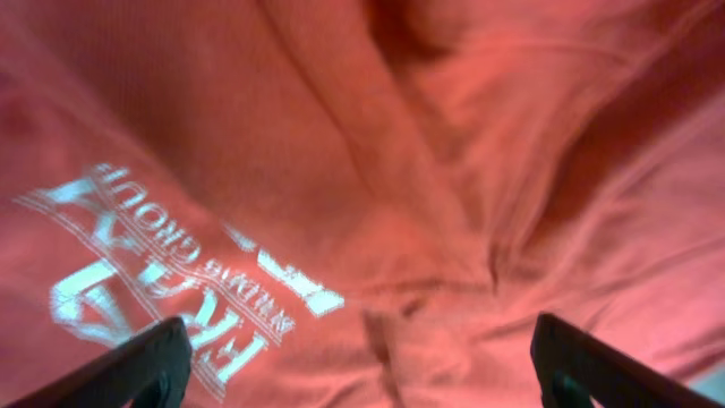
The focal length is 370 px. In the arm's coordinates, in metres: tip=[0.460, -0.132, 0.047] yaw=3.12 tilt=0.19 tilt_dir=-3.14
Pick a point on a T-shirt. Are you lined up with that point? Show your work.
T-shirt: pixel (351, 179)
Spot straight below the gripper: (334, 229)
Gap right in the image ≈ 0.007 m
Gap up in the image ≈ 0.020 m
Image right, in the arm's axes = (cos(yaw), sin(yaw)) = (cos(3.12), sin(3.12)) = (-1.000, 0.022)
Image up, in the arm's axes = (-sin(yaw), cos(yaw)) = (-0.022, -1.000)
Move = gap right * image right + gap up * image up = 0.007 * (-1.000, 0.022) + 0.020 * (-0.022, -1.000) = (-0.007, -0.020) m
Target = tip + move = (0.460, -0.132) + (-0.007, -0.020) = (0.453, -0.152) m
Distance to move = sqrt((-0.007)^2 + (-0.020)^2) = 0.021 m
Lined up (within 0.02 m)? 0.021 >= 0.02, so no
